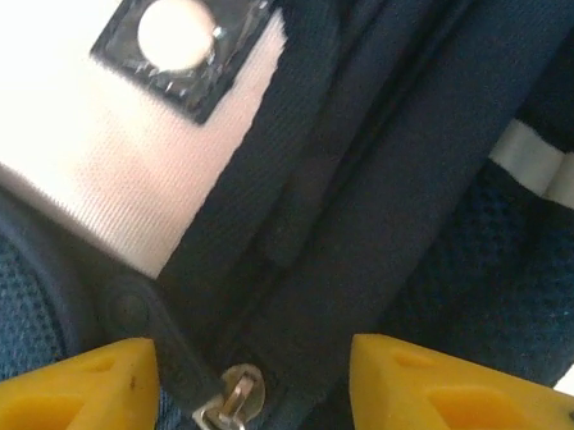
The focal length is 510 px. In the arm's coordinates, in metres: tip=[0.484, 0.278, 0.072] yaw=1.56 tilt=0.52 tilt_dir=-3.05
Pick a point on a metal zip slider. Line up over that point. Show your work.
Metal zip slider: at (223, 417)
Going straight down, the gripper lands at: (254, 354)
Offset right in the picture ≈ -0.006 m
Offset up in the picture ≈ -0.011 m
Picture right, in the arm's axes = (cos(yaw), sin(yaw)) = (cos(1.56), sin(1.56)) = (0.011, 1.000)
Picture up, in the arm's axes = (-sin(yaw), cos(yaw)) = (-1.000, 0.011)
Move = offset right × picture right + offset up × picture up = -0.006 × (0.011, 1.000) + (-0.011) × (-1.000, 0.011) = (0.011, -0.006) m
Goal = tip + move = (0.484, 0.278) + (0.011, -0.006) = (0.495, 0.272) m
Distance to move = √(0.011² + (-0.006)²) = 0.013 m
Lined up before the move (within 0.02 m)? 0.013 < 0.02, so yes
